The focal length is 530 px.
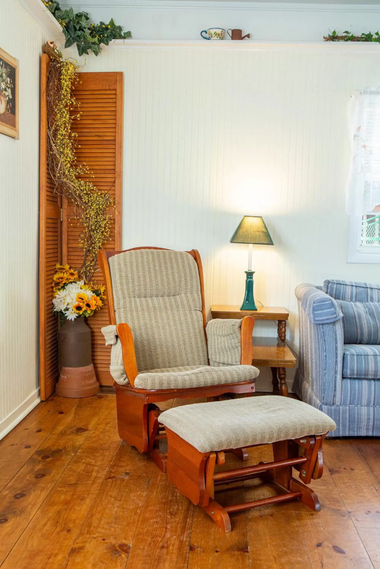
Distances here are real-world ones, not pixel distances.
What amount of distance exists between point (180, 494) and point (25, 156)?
210cm

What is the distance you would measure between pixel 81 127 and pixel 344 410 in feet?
8.28

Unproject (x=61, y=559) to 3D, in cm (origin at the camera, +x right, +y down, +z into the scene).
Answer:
(-42, 90, 172)

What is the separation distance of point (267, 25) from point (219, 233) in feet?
4.75

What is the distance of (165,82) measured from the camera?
144 inches

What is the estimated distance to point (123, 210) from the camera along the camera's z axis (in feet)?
12.3

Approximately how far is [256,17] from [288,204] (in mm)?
1281

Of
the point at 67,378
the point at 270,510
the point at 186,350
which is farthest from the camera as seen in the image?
the point at 67,378

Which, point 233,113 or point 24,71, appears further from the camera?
point 233,113

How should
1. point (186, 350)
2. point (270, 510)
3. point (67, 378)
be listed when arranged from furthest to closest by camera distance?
point (67, 378)
point (186, 350)
point (270, 510)

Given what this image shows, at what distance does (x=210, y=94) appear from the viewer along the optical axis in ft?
12.0

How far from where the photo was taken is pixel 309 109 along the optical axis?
3.63 meters

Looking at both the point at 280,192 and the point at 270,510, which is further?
the point at 280,192

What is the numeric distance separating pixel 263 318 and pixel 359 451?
3.30 feet

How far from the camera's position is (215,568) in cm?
171

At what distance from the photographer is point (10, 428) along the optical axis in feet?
9.45

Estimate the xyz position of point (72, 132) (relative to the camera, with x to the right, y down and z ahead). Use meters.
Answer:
(-0.81, -1.06, 3.67)

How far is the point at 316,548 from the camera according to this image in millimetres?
1825

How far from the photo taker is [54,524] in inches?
76.3

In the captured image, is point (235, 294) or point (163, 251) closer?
point (163, 251)

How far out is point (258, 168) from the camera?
12.1ft

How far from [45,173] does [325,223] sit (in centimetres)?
191

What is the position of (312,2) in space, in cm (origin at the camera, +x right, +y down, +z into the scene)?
(82, -189, 355)
